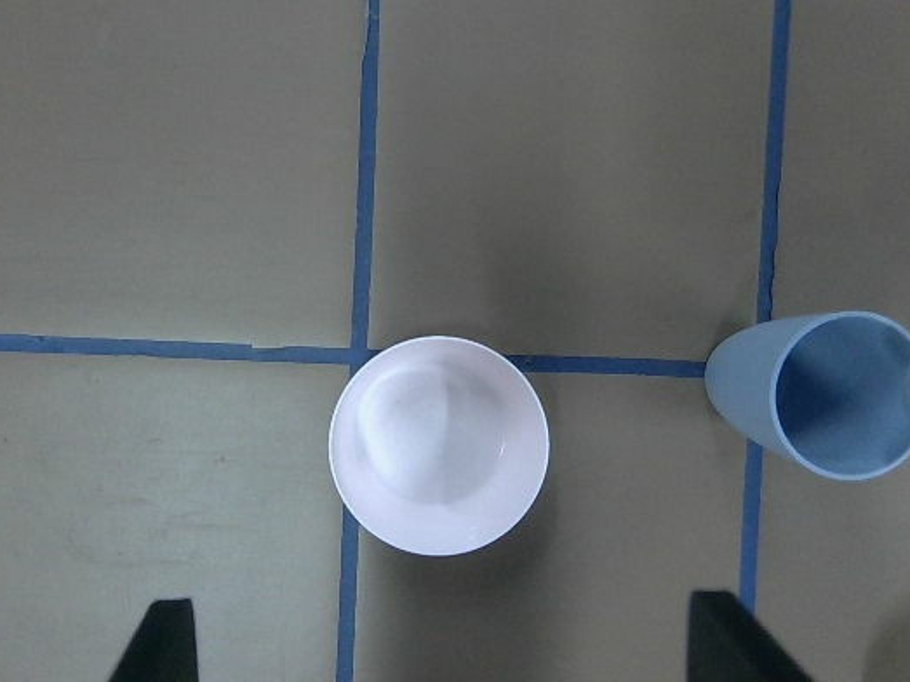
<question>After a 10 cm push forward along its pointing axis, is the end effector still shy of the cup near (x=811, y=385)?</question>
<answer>yep</answer>
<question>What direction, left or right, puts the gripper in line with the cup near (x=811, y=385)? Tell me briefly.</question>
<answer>The cup near (x=811, y=385) is positioned to the gripper's right.</answer>
